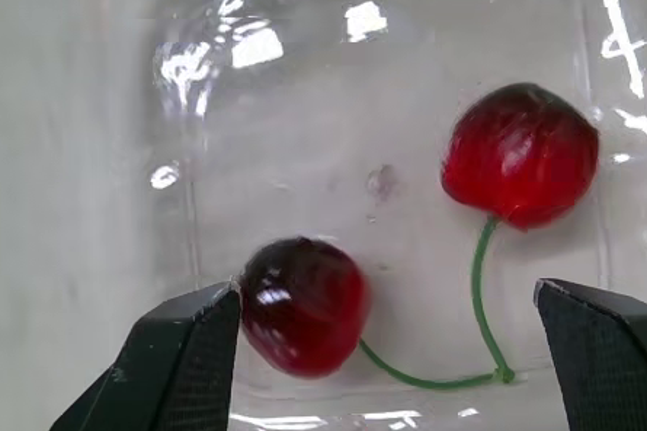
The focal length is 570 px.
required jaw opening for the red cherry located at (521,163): 33 mm.
